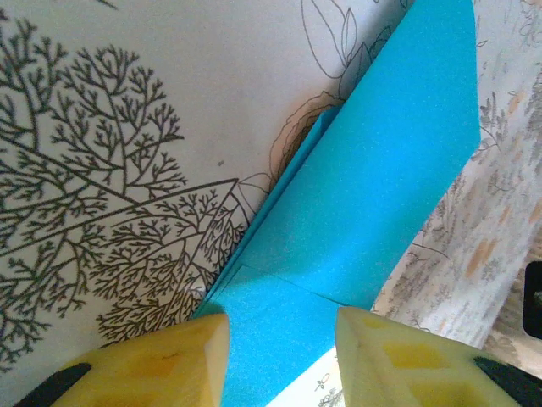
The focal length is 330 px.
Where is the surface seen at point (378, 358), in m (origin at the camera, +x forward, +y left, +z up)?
(0.064, -0.021, -0.030)

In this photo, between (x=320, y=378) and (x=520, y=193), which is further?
(x=520, y=193)

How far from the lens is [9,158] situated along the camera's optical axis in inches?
1.91

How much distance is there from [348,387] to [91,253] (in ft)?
0.211

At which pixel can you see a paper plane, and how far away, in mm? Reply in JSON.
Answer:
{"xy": [381, 178], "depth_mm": 110}

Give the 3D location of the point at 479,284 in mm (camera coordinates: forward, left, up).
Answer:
(349, -220, -86)

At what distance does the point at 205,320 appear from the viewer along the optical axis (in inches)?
3.28

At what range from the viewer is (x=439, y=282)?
0.776 feet

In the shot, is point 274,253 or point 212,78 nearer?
point 212,78

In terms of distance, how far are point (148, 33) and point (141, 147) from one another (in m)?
0.019

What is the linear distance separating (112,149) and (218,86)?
24 millimetres

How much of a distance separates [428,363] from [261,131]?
0.203 ft

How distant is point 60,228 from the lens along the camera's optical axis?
0.057 m

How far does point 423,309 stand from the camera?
229 mm

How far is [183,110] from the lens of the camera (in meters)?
0.064

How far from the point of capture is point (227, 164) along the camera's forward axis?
7.5 centimetres

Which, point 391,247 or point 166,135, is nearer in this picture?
point 166,135

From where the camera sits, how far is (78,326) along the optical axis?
0.213ft
